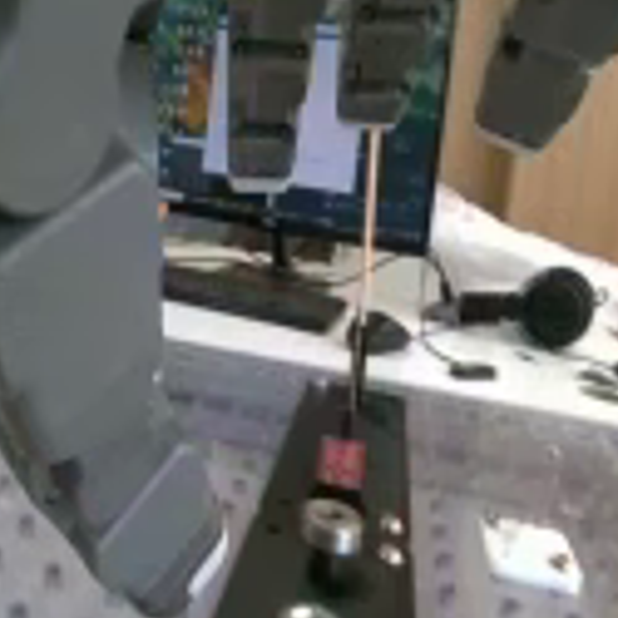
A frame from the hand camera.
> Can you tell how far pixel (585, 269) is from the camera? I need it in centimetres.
119.4 cm
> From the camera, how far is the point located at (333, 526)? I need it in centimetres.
25.4 cm
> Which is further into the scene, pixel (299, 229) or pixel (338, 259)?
pixel (338, 259)
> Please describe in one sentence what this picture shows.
A grey robotic hand appears in the foreground above a dark narrow plate fitted with metal parts, while a monitor, a keyboard and a mouse stand on a white desk in the background.
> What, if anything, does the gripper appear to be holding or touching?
The gripper does not clearly appear to be holding anything, although a thin rod-like object is visible just below one of its fingertips and may be touching it.
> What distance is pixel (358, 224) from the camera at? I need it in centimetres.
113.6 cm
